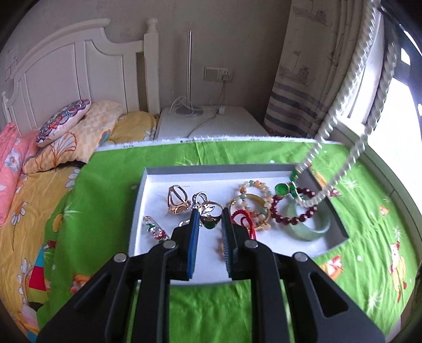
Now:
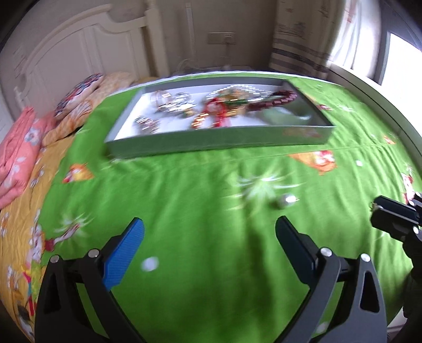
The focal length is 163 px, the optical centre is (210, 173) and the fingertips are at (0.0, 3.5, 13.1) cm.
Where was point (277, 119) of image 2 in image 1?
[301, 233]
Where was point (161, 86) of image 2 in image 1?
[170, 169]
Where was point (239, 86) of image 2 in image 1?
[260, 181]
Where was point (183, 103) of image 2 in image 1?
[204, 210]
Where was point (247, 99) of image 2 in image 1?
[271, 205]
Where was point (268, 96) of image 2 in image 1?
[293, 200]
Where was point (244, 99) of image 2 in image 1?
[270, 207]
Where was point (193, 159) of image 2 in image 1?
[228, 294]
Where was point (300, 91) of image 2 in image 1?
[316, 178]
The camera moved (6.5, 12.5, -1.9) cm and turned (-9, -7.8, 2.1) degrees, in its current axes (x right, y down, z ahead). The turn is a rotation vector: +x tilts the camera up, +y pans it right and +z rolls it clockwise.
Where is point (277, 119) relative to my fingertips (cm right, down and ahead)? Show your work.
Same point in image 1: (301, 233)
Lens distortion: too large to triangulate
Estimated depth ≈ 20.4 cm
Right of the camera ≈ 9.3 cm
Down from the camera ≈ -7.5 cm
From the fingertips = (right, down, depth) - fingertips = (9.3, -7.5, 20.4) - (0.0, 3.5, 13.1) = (9.3, -11.0, 7.3) cm
Between the fingers? no
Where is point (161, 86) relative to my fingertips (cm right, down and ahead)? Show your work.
Same point in image 1: (170, 169)
Lens distortion: too large to triangulate
Estimated depth ≈ 27.4 cm
Right of the camera ≈ -9.6 cm
Down from the camera ≈ -17.0 cm
From the fingertips = (right, down, depth) - fingertips = (-9.6, -17.0, 27.4) - (0.0, 3.5, 13.1) = (-9.6, -20.5, 14.3) cm
Between the fingers? no
